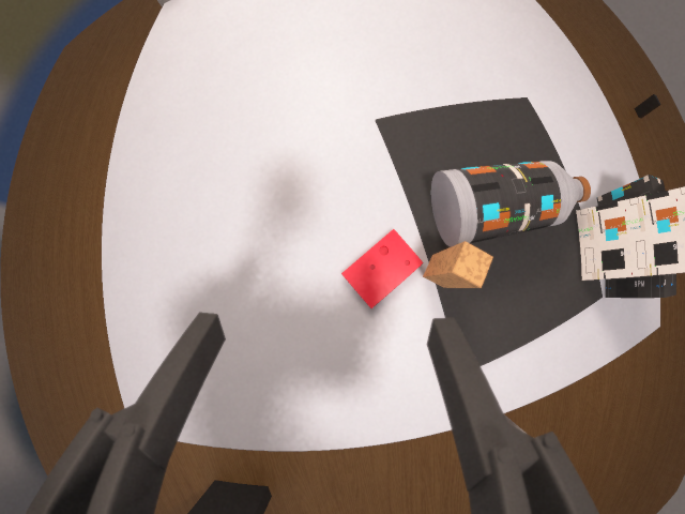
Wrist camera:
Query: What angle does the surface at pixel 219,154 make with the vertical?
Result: 90 degrees.
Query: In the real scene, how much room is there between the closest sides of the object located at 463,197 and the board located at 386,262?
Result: 29 mm.
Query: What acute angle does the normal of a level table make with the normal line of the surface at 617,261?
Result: 64 degrees.
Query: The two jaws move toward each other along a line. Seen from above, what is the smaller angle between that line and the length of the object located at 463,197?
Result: 11 degrees.
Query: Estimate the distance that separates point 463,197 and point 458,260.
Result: 57 mm.
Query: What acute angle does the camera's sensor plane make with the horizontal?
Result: 7 degrees.
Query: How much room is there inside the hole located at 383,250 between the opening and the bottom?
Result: 5 mm.
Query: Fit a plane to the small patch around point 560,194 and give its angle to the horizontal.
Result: 17 degrees.
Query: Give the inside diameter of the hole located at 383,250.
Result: 9 mm.
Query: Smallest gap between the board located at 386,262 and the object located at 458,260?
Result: 6 mm.
